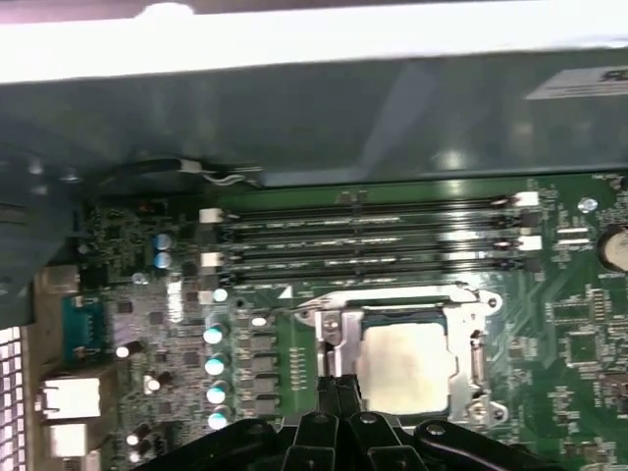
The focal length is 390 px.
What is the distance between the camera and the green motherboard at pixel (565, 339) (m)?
0.196 meters
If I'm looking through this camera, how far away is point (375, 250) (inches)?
7.7 inches
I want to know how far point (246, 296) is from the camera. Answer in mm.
197 millimeters
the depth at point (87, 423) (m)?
0.170 meters
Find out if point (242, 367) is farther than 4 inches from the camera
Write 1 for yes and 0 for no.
1
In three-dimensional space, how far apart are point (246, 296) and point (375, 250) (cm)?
6.9 centimeters
